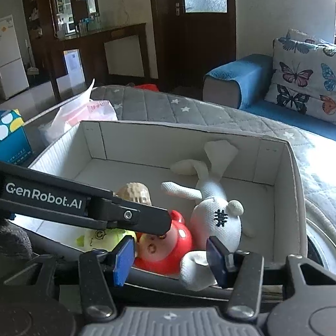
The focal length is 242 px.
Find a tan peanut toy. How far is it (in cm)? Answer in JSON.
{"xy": [134, 193], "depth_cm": 23.8}
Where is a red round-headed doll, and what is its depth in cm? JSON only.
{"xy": [167, 250], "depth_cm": 18.1}
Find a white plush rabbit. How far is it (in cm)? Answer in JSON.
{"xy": [216, 214], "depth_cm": 20.3}
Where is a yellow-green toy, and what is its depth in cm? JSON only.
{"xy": [102, 237], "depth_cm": 19.3}
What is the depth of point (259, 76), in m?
1.20
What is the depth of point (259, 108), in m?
1.19
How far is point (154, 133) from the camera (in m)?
0.30
